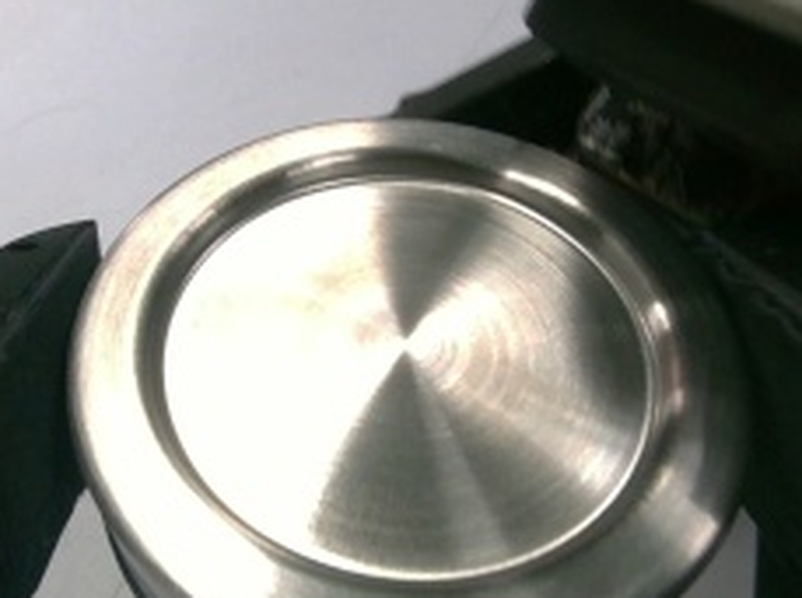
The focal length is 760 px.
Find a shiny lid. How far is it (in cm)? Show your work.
Position in the image: (411, 414)
Edges: (115, 543), (711, 298)
Size in the image = sqrt((711 - 115)**2 + (543 - 298)**2) = 644 px
Physical size ~ 7.1 cm
Distance = focal length * physical size / size in the image = 760 * 7.1 / 644 = 8.4 cm
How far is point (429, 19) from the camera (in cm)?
40.6
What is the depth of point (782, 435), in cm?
8.4
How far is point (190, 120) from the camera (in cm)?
34.2
